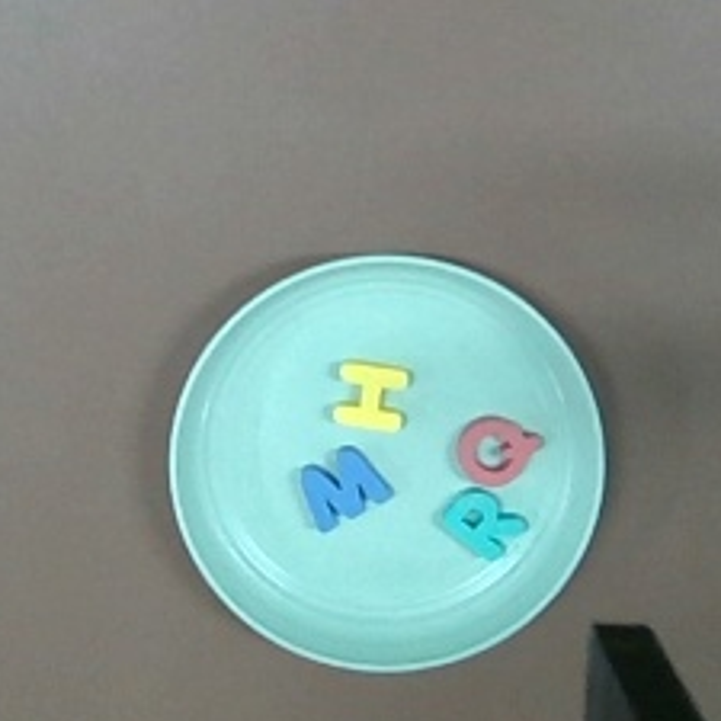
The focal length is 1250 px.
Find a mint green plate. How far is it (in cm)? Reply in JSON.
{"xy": [379, 588], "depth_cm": 59.7}
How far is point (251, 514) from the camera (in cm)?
59.2
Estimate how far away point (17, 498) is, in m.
0.597
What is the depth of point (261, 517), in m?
0.593
